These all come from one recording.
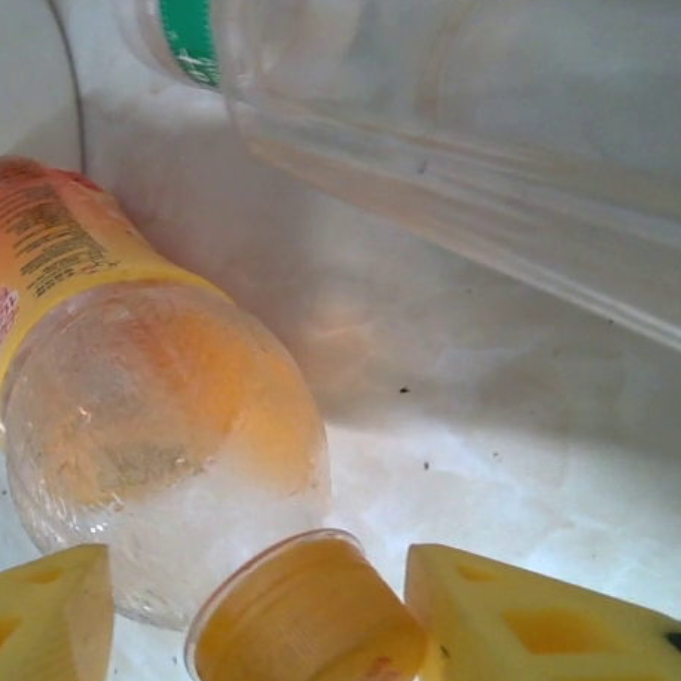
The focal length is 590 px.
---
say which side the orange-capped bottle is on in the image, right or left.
left
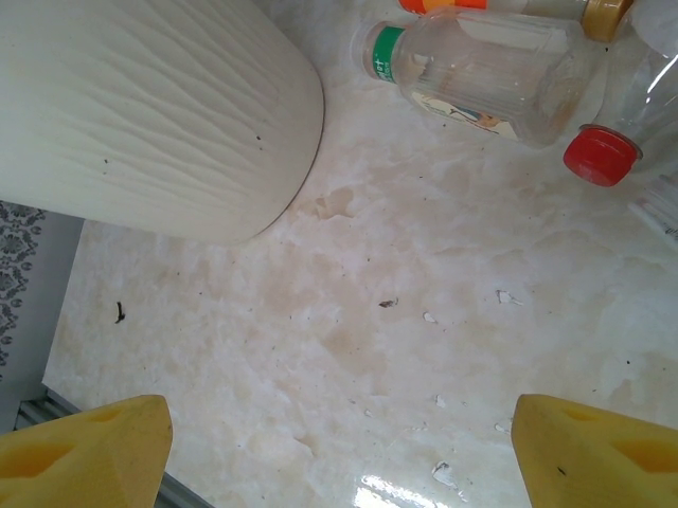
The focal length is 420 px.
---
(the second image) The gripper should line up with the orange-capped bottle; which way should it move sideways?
right
